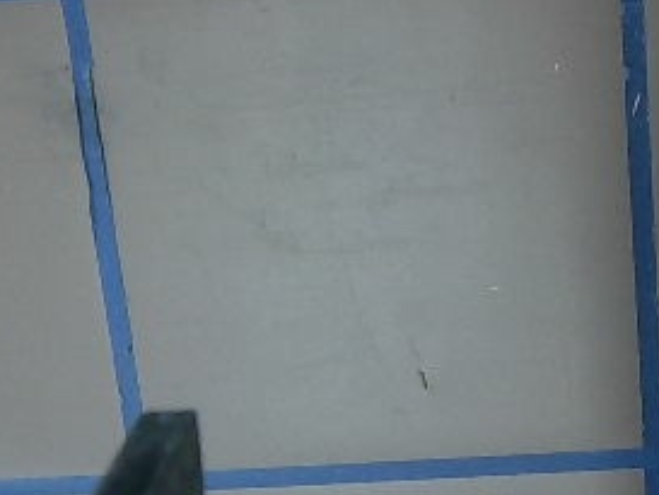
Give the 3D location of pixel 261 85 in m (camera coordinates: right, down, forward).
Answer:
(-0.029, -0.070, 0.488)

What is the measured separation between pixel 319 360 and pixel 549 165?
0.137 m

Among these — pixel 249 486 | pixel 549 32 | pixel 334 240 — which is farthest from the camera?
pixel 249 486

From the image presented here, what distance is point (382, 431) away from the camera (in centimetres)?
52.5

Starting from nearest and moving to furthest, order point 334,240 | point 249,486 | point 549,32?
point 549,32 < point 334,240 < point 249,486

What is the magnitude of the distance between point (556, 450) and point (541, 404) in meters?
0.023

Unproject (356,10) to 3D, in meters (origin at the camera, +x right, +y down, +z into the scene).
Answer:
(0.011, -0.100, 0.472)

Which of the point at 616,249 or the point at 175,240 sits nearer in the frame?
the point at 616,249

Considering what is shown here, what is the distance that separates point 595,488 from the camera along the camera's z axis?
0.516 metres

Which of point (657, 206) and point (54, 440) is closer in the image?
point (657, 206)

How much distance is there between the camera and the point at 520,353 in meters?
0.503

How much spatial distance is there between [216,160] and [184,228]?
0.035 m

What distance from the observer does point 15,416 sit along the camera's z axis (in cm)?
55.3

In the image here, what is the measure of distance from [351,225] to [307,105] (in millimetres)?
56

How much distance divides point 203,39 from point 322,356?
0.150m

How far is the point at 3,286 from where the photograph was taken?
0.535m

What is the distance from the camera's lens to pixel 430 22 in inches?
18.44

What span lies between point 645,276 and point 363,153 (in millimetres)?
134

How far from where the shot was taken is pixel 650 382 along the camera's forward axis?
49.7 centimetres

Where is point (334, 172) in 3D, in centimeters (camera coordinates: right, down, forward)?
(0.2, -3.3, 49.4)

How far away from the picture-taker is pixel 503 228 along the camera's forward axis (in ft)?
1.602

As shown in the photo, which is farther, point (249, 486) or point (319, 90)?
point (249, 486)

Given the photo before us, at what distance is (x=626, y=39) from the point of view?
456 millimetres
